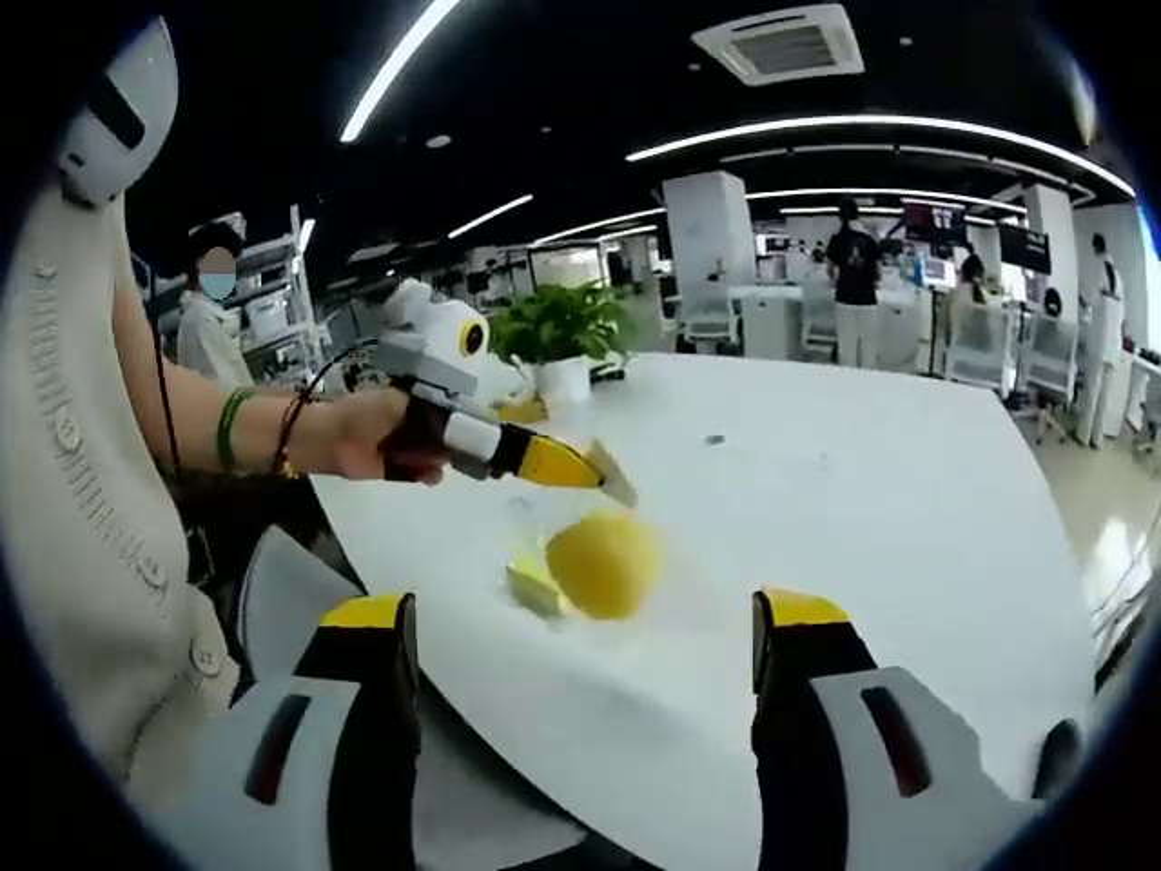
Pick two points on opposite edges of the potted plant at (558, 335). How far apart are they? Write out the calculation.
True size ≈ 26.7 cm
Edge pixels: (531, 365), (602, 289)
Size in the image = √((602 - 531)² + (365 - 289)²) = 104 px
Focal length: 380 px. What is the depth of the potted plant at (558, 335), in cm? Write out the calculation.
Depth = focal length × true size / size in the image = 380 × 26.7 / 104 = 97.6 cm
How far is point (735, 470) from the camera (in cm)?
57.9
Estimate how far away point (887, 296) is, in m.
2.280
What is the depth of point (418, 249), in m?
5.105
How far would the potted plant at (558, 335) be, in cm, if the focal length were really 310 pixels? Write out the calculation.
Depth = focal length × true size / size in the image = 310 × 26.7 / 104 = 79.6 cm
